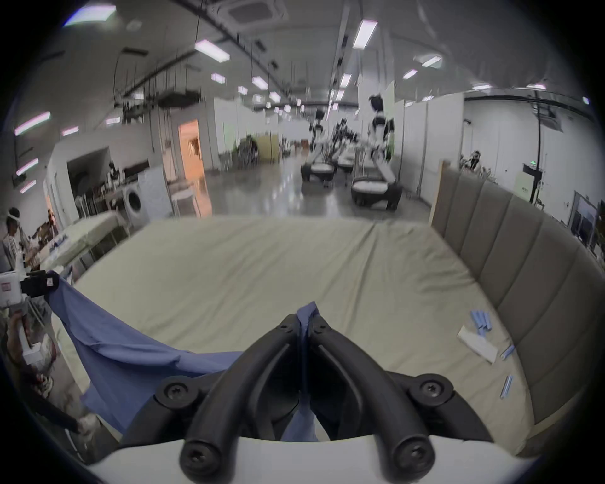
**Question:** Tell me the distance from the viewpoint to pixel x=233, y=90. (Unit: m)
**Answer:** 5.62 m

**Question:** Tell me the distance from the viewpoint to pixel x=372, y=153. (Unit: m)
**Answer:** 2.14 m

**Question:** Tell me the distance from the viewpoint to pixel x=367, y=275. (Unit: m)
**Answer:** 0.56 m

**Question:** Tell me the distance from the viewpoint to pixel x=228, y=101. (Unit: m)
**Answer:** 5.85 m

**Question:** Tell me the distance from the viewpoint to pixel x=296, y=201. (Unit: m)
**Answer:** 2.82 m

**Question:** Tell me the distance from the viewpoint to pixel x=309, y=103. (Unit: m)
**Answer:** 6.09 m

